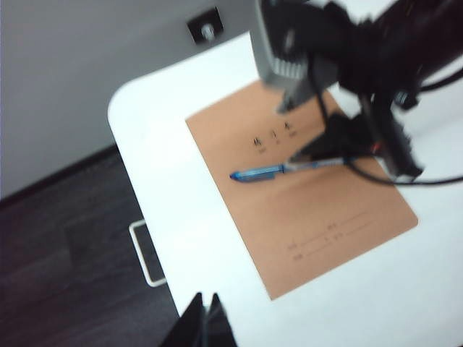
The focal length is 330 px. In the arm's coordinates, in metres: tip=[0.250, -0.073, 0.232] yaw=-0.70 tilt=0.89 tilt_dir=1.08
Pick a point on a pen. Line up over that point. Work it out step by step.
Pen: pixel (265, 173)
Going straight down, the gripper lands at: (292, 301)
Offset right in the picture ≈ -0.025 m
Offset up in the picture ≈ 0.142 m
Picture right, in the arm's axes = (cos(yaw), sin(yaw)) = (cos(-0.70), sin(-0.70)) = (0.765, -0.644)
Picture up, in the arm's axes = (-sin(yaw), cos(yaw)) = (0.644, 0.765)
Move = offset right × picture right + offset up × picture up = -0.025 × (0.765, -0.644) + 0.142 × (0.644, 0.765) = (0.072, 0.125) m
Goal = tip + move = (0.250, -0.073) + (0.072, 0.125) = (0.322, 0.052) m
Length of the move = √(0.072² + 0.125²) = 0.144 m
Lined up already (within 0.02 m)? 0.144 ≥ 0.02, so no
